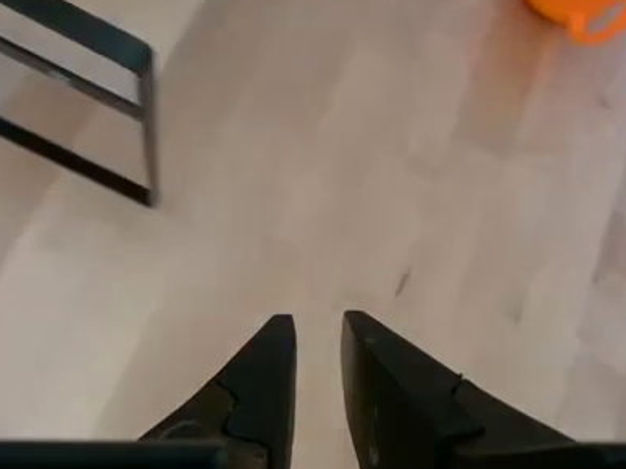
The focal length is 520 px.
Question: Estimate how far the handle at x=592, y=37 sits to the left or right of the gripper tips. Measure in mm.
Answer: Relative to the jaws, the side-to-side position of the handle at x=592, y=37 is 257 mm right.

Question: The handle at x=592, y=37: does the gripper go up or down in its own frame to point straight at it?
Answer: In the gripper's frame, pointing straight at the handle at x=592, y=37 requires the gripper to move up.

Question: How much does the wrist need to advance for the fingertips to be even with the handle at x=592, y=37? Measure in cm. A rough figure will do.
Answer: The approach depth from the fingertips to the handle at x=592, y=37 is about 35 cm.

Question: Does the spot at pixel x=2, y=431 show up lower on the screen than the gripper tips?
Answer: Yes.

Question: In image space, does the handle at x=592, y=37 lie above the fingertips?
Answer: Yes.

